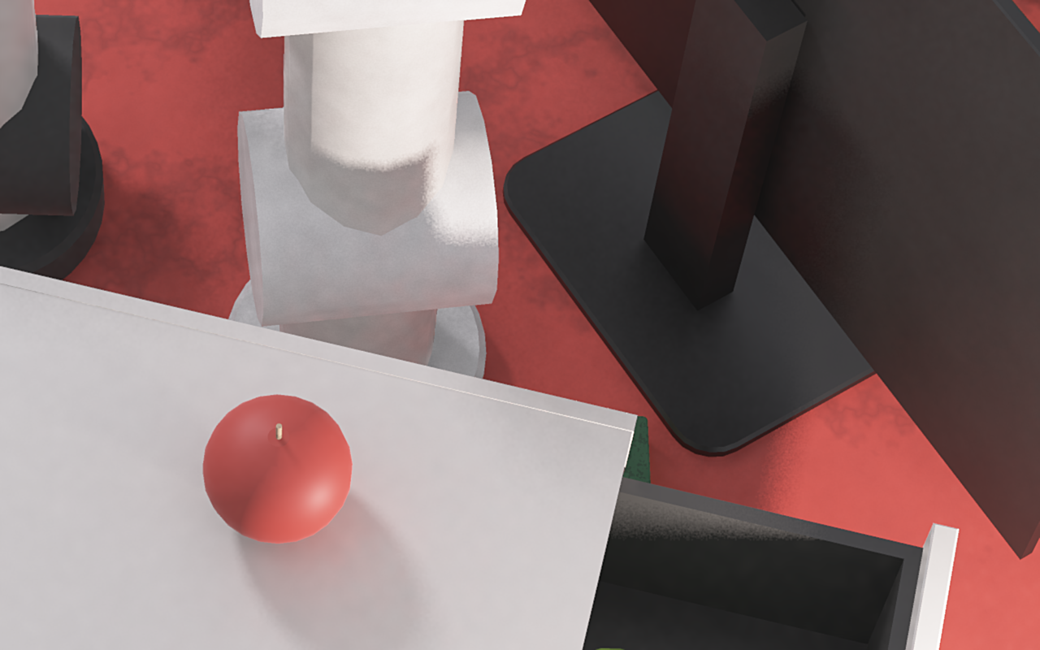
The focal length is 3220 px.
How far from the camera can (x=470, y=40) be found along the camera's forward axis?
192.0cm

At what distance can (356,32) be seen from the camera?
1469 millimetres

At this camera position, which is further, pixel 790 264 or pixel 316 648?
pixel 790 264

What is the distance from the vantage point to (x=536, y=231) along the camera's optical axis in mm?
1846

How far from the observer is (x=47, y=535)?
1432mm

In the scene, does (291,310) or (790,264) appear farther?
(790,264)

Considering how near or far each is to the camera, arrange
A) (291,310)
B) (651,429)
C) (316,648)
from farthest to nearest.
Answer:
(651,429) → (291,310) → (316,648)

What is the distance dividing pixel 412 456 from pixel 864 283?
1.079 ft

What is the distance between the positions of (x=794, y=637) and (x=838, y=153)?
251mm

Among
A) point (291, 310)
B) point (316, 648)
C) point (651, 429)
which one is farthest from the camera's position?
point (651, 429)

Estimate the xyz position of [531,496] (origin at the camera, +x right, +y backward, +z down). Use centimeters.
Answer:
(0.5, -146.1, 7.8)

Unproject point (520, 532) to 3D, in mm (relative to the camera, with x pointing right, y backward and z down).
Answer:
(0, -1451, 94)

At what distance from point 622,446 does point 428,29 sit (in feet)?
0.693

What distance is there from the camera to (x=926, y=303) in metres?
1.635

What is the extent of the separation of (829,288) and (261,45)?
0.395 metres

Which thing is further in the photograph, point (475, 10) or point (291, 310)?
point (291, 310)

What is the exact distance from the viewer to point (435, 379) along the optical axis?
1486mm

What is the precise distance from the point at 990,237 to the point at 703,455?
300mm

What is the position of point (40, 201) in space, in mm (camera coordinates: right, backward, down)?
(-258, -1732, -66)

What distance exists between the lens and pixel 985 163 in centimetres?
151.4

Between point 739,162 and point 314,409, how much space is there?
1.209 ft

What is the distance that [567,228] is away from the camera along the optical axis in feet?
6.066

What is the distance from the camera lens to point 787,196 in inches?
67.69
